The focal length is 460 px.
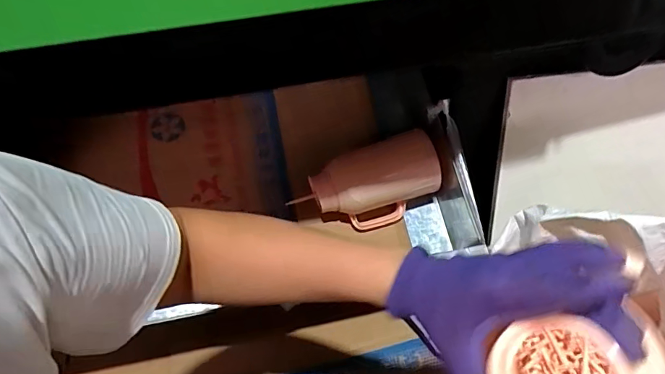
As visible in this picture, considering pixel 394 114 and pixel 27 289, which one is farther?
pixel 394 114

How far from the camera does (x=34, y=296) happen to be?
0.812 feet

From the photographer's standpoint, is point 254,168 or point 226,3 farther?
point 254,168

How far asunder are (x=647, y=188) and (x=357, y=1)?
2.736 ft

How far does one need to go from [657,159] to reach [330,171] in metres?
0.67

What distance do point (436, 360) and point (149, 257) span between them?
2.244 feet

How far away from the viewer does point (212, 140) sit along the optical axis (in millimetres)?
1027

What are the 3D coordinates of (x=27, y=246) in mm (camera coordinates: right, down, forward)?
(-166, 32, 250)

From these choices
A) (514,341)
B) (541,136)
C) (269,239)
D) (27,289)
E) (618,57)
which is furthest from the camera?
(541,136)

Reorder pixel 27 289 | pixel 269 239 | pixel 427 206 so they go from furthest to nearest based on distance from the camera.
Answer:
pixel 427 206 → pixel 269 239 → pixel 27 289

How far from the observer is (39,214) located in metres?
0.27

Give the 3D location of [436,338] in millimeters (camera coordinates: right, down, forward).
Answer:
(77, 112, 338)

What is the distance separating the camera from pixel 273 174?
103.7 cm

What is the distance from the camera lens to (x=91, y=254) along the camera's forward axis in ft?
0.98

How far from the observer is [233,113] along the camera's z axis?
3.482 ft

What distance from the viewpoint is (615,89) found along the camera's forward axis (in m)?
0.87

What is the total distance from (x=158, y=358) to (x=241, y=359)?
6.89 inches

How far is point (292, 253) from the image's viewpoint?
40.6 cm

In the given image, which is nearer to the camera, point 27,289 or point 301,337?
point 27,289

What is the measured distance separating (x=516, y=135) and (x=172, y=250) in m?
0.72

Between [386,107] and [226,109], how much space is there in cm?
47.8

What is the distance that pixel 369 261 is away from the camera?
38.2 centimetres

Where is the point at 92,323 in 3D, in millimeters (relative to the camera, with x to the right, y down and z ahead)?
(-163, 93, 312)
